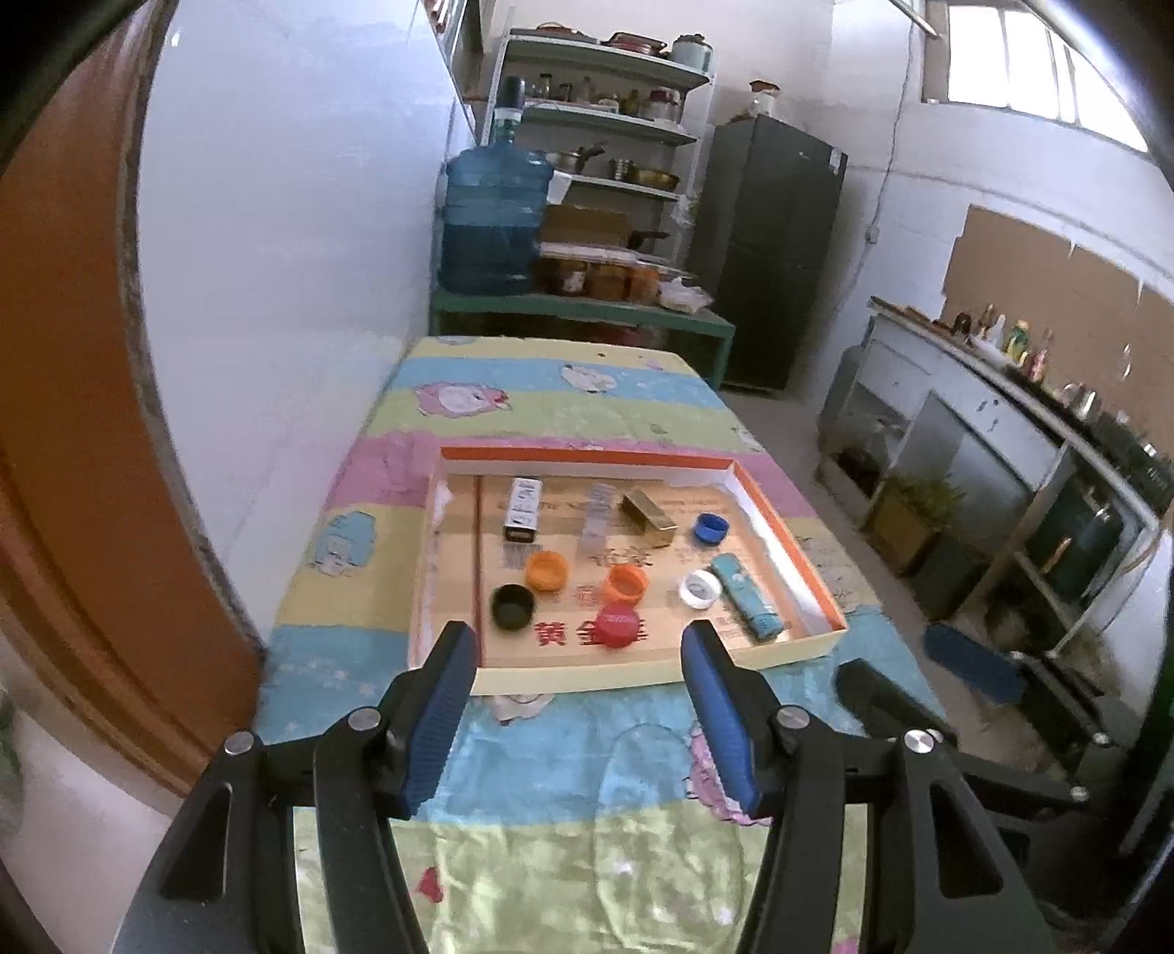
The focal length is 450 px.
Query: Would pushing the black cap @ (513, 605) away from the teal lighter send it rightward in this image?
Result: no
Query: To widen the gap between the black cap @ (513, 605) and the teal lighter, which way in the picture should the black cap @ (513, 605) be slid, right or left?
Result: left
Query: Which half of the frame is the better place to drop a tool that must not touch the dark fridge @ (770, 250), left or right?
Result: left
